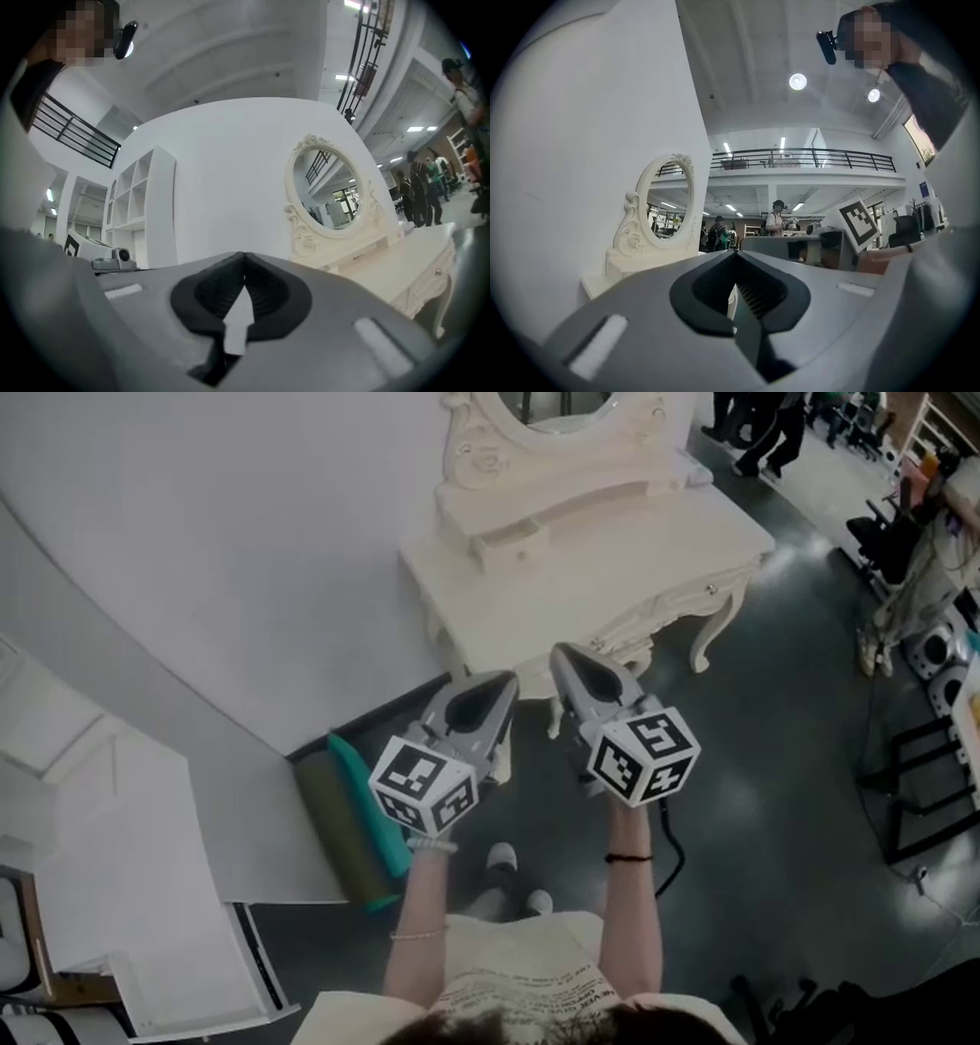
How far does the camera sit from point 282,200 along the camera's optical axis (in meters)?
0.715

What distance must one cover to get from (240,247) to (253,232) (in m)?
0.128

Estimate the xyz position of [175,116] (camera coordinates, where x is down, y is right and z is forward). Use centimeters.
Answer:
(-119.6, -105.9, 138.9)

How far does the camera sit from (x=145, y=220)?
0.611 metres

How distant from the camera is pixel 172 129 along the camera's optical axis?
4.191 feet

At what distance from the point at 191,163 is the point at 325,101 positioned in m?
4.904

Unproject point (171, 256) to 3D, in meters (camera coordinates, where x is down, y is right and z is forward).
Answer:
(0.459, -0.553, 0.720)

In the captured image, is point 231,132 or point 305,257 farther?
point 231,132

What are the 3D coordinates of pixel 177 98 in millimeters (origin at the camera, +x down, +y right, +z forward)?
(-4012, -2818, 3493)

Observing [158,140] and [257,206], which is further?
[158,140]

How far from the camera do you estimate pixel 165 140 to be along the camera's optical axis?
1245 mm

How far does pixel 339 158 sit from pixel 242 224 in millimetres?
834

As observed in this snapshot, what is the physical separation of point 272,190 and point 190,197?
63.8 cm

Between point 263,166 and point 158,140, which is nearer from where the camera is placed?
point 263,166

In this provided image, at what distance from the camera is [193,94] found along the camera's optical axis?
3.579 m

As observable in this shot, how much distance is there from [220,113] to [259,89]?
4.515 meters

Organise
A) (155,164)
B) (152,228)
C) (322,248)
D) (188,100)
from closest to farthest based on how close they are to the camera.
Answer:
(322,248) < (152,228) < (155,164) < (188,100)

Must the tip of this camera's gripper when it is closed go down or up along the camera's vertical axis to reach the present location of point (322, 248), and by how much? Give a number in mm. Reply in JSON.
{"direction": "down", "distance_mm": 242}

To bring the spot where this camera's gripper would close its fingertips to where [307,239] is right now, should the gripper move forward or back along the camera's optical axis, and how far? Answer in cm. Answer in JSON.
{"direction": "forward", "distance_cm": 45.6}

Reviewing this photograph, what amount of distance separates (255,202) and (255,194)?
0.058m

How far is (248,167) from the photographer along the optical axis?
835 mm

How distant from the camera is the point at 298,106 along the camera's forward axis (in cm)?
91.8

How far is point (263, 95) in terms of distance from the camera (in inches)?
157.99

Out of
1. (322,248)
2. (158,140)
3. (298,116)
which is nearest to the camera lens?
(322,248)

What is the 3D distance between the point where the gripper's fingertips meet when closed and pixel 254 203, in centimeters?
64.6

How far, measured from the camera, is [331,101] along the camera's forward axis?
102.85 inches

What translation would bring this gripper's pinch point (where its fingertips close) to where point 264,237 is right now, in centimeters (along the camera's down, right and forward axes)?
(20.3, 12.1, 56.8)
